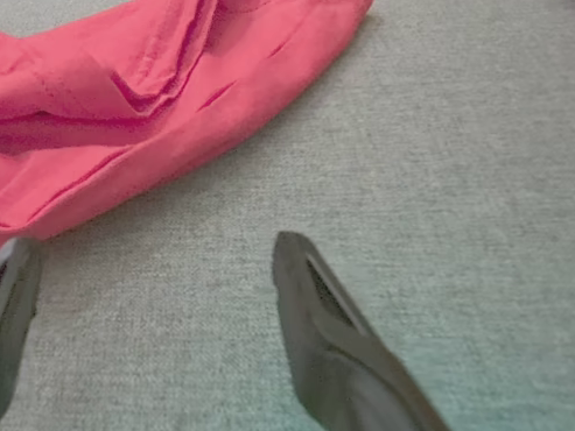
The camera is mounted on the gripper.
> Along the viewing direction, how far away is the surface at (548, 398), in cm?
12.7
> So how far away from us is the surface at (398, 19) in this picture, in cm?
23.8
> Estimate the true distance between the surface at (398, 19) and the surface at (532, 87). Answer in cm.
6.2
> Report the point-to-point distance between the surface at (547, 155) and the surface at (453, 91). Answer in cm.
3.7
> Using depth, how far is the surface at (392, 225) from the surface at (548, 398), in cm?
5.1
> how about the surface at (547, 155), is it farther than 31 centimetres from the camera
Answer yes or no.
no
